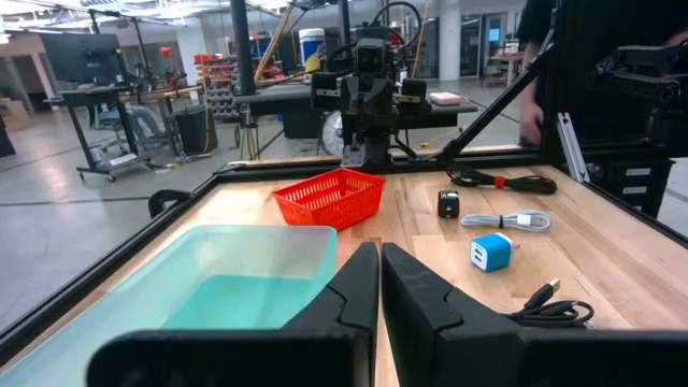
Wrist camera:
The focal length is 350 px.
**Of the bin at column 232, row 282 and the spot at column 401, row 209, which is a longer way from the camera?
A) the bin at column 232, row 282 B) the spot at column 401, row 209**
B) the spot at column 401, row 209

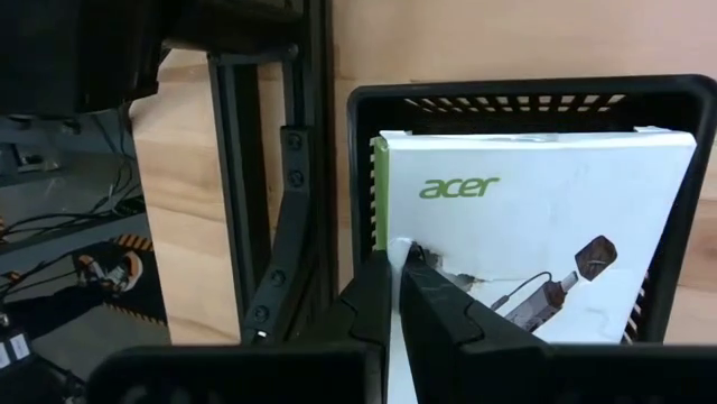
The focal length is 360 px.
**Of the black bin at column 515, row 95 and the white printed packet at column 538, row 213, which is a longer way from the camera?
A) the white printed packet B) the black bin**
B) the black bin

